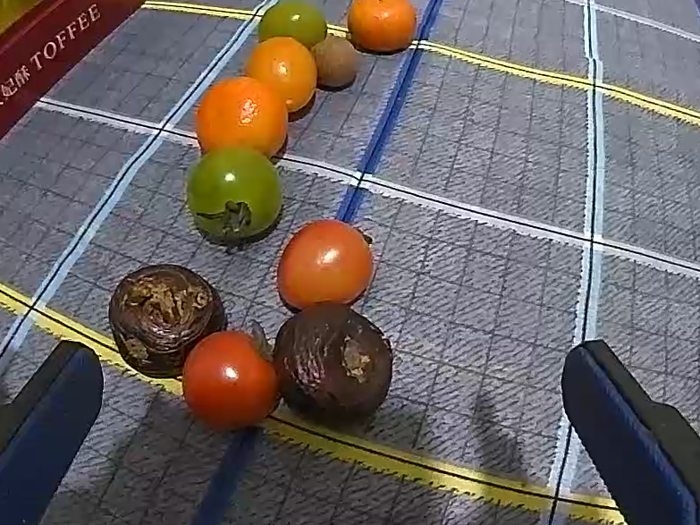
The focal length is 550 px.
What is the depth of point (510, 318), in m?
0.19
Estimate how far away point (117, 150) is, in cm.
25.4
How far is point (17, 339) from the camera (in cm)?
18.7
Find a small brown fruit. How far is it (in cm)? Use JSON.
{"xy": [333, 55], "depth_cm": 26.7}
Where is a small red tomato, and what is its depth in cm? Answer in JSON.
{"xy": [229, 383], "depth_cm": 15.3}
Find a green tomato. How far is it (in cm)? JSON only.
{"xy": [234, 189], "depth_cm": 19.8}
